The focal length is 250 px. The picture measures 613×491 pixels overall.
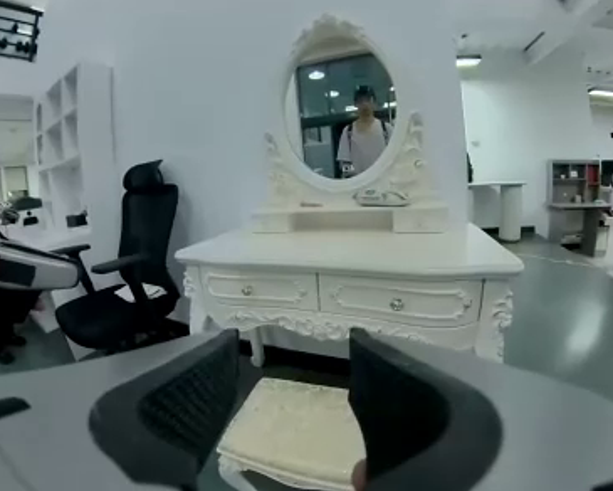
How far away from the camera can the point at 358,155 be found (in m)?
0.906

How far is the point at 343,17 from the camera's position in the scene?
0.733 m

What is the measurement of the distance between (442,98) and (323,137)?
467 millimetres

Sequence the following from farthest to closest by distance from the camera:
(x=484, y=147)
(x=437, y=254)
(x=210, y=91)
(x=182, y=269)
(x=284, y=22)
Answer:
(x=484, y=147), (x=182, y=269), (x=210, y=91), (x=284, y=22), (x=437, y=254)

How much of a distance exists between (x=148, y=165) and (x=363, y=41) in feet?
3.904

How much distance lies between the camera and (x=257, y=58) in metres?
0.883

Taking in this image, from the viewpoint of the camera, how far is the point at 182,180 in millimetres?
1199

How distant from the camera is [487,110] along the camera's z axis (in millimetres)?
2662

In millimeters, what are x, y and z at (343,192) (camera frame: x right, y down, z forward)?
(141, -197, 934)

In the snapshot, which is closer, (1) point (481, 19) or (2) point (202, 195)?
(2) point (202, 195)

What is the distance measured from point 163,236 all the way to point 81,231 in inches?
32.10

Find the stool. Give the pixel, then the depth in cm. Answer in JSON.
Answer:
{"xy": [296, 432], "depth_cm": 52.3}

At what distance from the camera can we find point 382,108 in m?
0.829

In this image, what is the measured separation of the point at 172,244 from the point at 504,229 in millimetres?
3649

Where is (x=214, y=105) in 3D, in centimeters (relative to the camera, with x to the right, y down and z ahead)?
(-42.9, -64.2, 101.3)

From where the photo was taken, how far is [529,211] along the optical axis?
2.858 meters

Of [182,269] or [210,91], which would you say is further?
[182,269]

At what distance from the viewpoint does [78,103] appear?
1.041 m
